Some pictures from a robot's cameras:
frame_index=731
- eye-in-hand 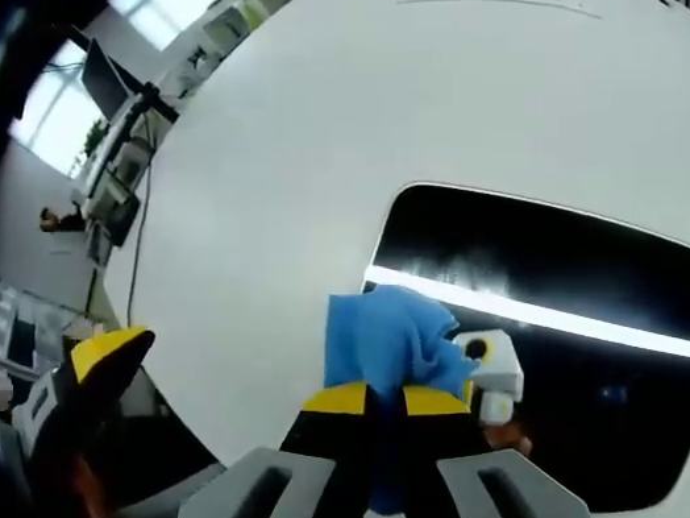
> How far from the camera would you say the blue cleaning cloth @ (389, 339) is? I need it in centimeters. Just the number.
10.8
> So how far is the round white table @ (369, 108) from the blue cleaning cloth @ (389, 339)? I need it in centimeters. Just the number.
18.7
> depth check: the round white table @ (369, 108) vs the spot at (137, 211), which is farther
spot at (137, 211)
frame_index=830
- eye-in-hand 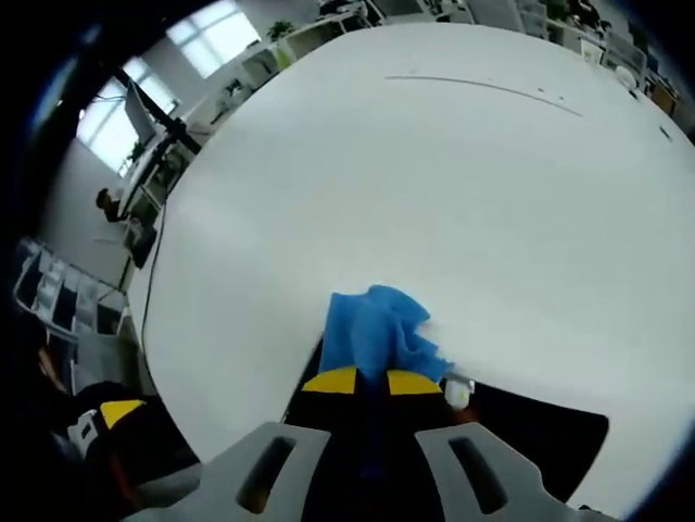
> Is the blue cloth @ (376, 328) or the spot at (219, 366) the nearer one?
blue cloth @ (376, 328)
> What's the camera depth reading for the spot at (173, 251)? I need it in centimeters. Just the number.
28.1
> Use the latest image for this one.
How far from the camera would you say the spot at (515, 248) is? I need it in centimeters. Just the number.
13.3
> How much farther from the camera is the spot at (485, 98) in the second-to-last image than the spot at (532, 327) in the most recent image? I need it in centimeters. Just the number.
5.1
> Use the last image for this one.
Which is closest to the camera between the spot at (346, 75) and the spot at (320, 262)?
spot at (320, 262)
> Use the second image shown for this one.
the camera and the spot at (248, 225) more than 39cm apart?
no
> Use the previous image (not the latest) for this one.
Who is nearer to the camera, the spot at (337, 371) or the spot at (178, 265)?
spot at (337, 371)
